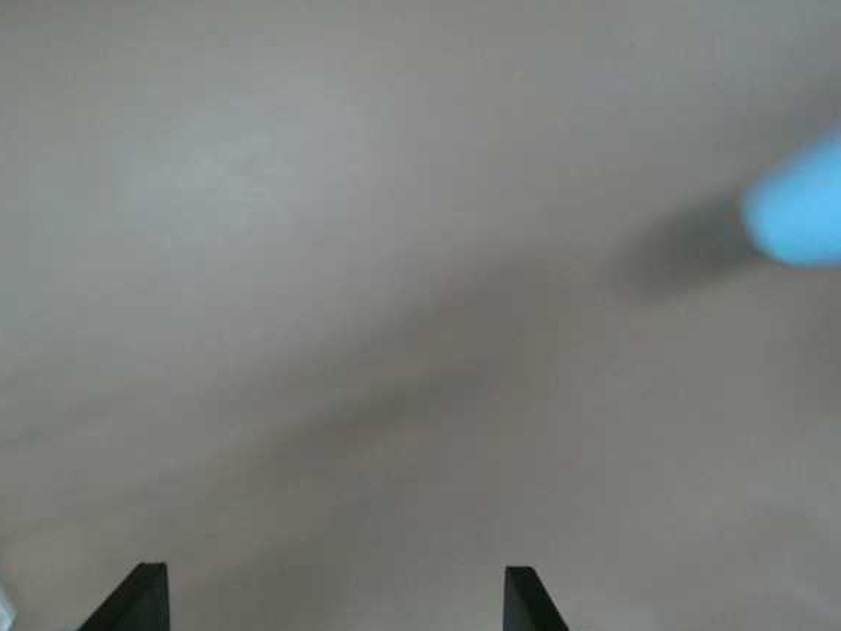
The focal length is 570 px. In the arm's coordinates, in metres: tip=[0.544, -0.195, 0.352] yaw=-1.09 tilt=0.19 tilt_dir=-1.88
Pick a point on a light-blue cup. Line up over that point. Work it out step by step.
Light-blue cup: pixel (793, 205)
Going straight down, the gripper lands at: (310, 344)
Error right in the image ≈ 0.339 m
Error up in the image ≈ 0.110 m
Image right, in the arm's axes = (cos(yaw), sin(yaw)) = (cos(-1.09), sin(-1.09)) = (0.462, -0.887)
Image up, in the arm's axes = (-sin(yaw), cos(yaw)) = (0.887, 0.462)
Move = error right * image right + error up * image up = 0.339 * (0.462, -0.887) + 0.110 * (0.887, 0.462) = (0.254, -0.250) m
Target = tip + move = (0.544, -0.195) + (0.254, -0.250) = (0.798, -0.445) m
Distance to move = sqrt(0.254^2 + (-0.250)^2) = 0.356 m
Lined up to begin with (within 0.02 m)? 0.356 >= 0.02, so no
